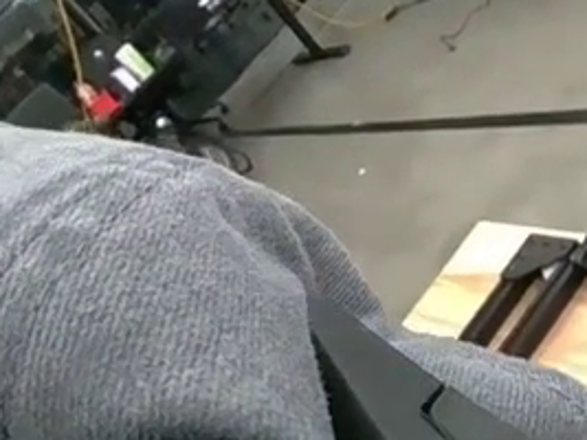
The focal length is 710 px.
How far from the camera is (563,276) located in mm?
705

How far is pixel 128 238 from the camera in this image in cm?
8.4

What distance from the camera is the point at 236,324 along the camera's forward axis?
0.08 meters

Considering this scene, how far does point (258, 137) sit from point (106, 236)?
4.58m

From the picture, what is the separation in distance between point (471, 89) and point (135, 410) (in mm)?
3239

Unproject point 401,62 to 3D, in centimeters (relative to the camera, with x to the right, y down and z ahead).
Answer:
(57.6, -85.8, 392.7)

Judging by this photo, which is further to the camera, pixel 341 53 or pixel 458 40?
pixel 341 53

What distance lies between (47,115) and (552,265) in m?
4.23

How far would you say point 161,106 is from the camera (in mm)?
4696

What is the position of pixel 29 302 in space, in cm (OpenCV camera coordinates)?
(-3.0, 0.9, 7.9)

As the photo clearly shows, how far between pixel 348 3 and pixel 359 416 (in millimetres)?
5560

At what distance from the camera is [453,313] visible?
798 mm

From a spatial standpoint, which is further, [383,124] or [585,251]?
[383,124]

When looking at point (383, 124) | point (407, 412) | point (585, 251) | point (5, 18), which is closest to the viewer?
point (407, 412)

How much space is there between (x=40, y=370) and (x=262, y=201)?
0.129 feet

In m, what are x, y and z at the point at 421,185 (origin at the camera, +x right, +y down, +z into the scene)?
(0.497, -0.137, 2.874)

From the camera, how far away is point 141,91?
428.8 cm

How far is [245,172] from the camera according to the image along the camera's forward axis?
4.25m

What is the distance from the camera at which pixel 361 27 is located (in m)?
4.77

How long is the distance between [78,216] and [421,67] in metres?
3.76

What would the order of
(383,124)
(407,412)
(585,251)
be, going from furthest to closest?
(383,124) > (585,251) > (407,412)

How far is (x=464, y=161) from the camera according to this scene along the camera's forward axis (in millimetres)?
2792

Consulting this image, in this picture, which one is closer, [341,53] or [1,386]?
[1,386]
